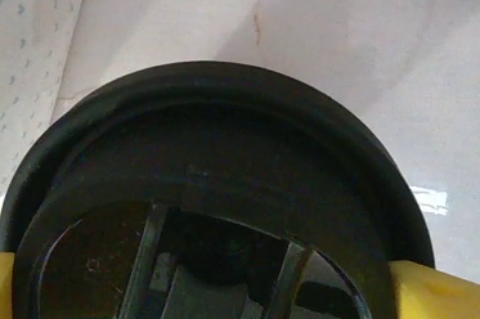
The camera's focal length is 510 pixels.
**Does the black lid seen at (203, 223) lie closer than 0.9 cm to the tips of the claw?
(A) No
(B) Yes**
A

